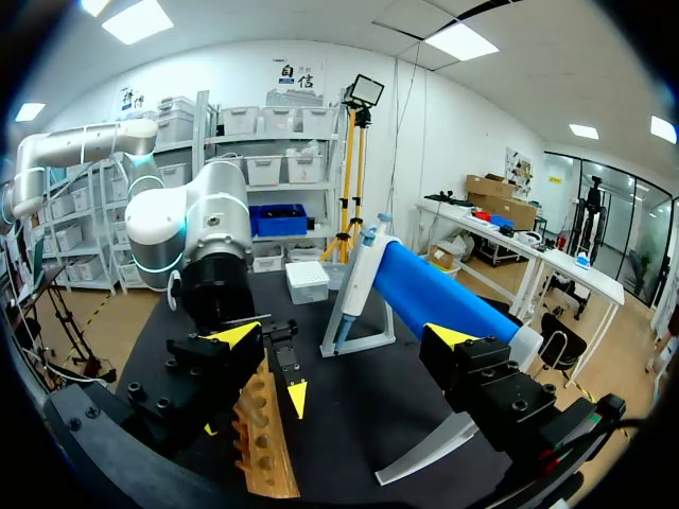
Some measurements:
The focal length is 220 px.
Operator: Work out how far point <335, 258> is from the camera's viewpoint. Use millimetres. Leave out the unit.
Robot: 2055
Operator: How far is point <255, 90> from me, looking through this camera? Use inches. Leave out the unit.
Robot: 68.5
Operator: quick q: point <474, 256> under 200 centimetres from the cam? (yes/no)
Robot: no
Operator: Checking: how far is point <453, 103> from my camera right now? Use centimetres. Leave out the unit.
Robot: 240.9
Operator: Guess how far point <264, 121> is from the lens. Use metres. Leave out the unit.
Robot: 1.511
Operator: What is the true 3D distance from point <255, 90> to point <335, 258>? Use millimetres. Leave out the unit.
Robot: 1919
